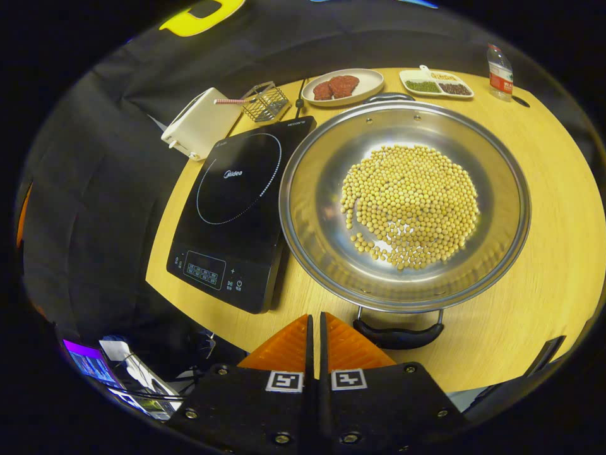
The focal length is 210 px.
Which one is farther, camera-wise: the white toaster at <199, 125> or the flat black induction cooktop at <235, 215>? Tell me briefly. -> The white toaster is the more distant one.
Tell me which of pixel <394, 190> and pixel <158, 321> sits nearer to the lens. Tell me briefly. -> Pixel <394, 190> sits closer.
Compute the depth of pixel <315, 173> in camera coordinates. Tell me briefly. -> 25.4 centimeters.
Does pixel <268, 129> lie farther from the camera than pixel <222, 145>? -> No.
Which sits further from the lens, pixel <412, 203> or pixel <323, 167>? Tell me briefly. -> I'd go with pixel <323, 167>.
